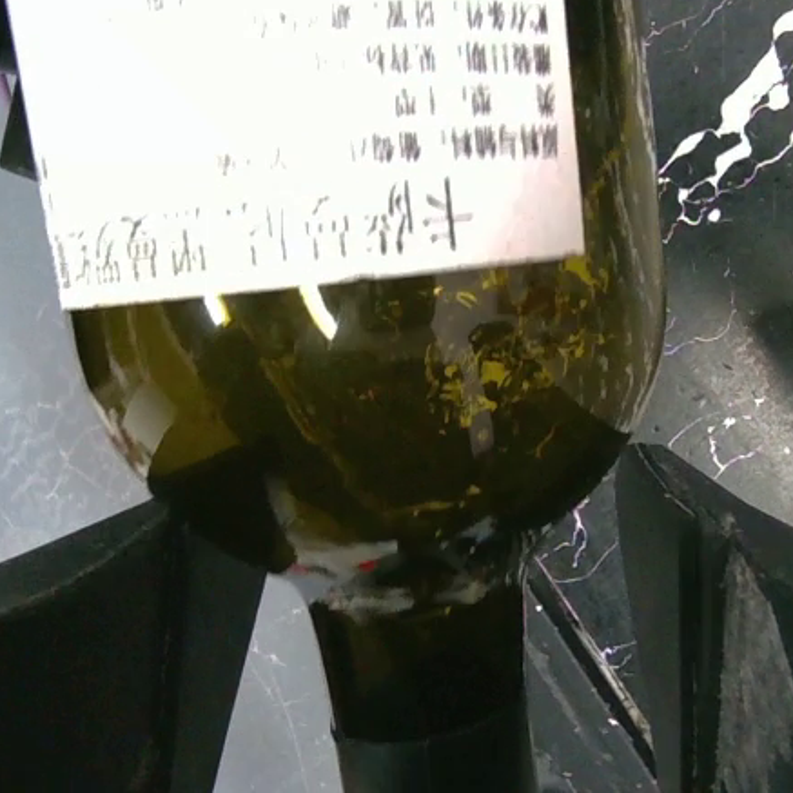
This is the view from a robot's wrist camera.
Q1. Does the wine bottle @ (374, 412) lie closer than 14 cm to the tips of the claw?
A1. yes

